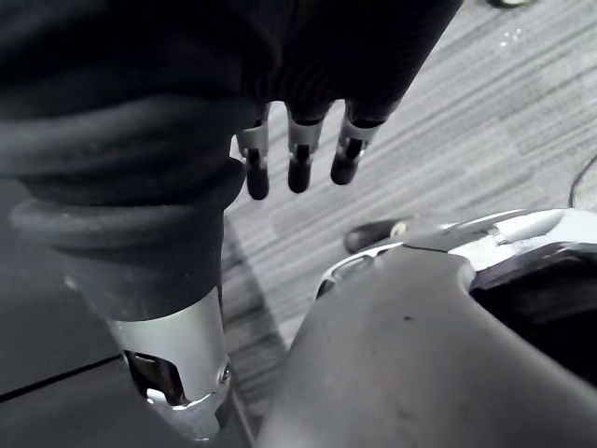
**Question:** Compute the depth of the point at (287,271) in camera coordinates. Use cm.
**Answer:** 57.0

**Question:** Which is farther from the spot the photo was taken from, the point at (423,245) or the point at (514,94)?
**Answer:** point at (514,94)

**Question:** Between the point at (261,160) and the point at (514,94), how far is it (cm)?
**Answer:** 53.9

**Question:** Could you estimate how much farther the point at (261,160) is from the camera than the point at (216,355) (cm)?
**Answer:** 6.1

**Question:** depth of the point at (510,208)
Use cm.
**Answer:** 46.1

